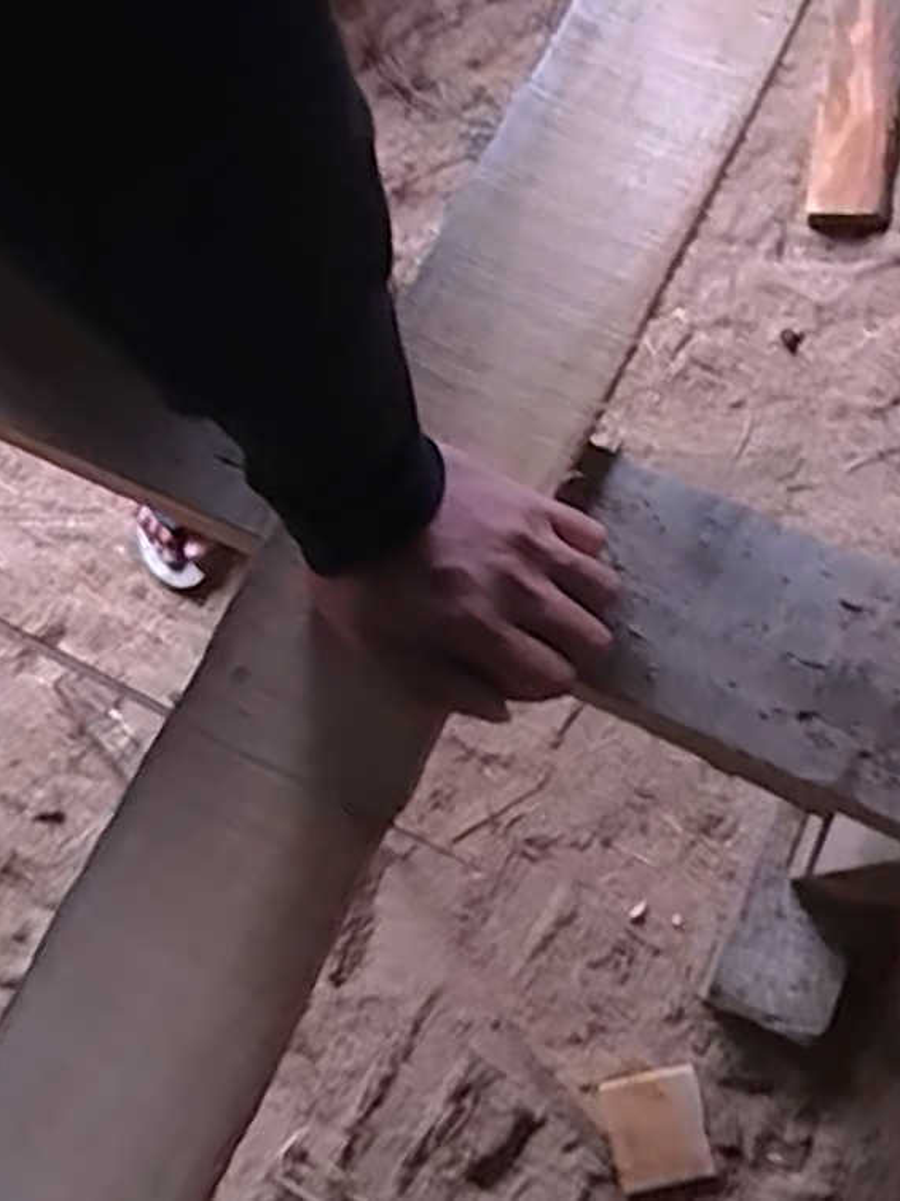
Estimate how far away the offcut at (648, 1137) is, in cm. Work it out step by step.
Edges: (640, 1072), (666, 1189)
True size: about 12.0 cm
Apparent size = sqrt((666 - 640)^2 + (1189 - 1072)^2) = 120 px
Focal length: about 1070 px
Depth = focal length * true size / apparent size = 1070 * 12.0 / 120 = 107.0 cm
